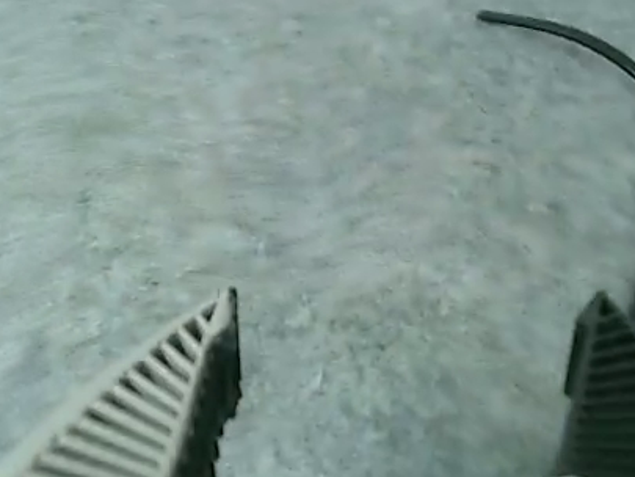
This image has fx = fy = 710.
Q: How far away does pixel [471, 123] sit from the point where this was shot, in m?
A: Maybe 0.261 m.
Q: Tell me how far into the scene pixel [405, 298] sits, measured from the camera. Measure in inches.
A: 9.0 in, roughly.
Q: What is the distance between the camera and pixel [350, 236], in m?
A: About 0.243 m from the camera.
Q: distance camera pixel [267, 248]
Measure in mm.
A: Depth: 244 mm.
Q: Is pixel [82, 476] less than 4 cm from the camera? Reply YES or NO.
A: NO.
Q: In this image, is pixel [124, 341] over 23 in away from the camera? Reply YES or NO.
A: NO.
